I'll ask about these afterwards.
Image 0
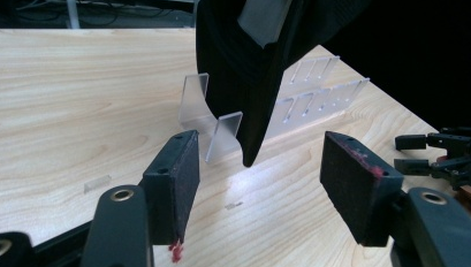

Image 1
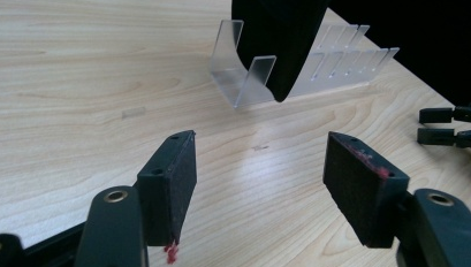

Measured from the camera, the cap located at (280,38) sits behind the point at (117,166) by 3.9 cm.
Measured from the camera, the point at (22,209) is 15.7 cm away.
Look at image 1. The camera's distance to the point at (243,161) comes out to 23.6 cm.
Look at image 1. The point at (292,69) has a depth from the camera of 21.9 cm.
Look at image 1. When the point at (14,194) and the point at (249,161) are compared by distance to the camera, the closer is the point at (14,194).
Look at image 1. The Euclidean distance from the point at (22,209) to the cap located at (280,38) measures 23.7 cm.
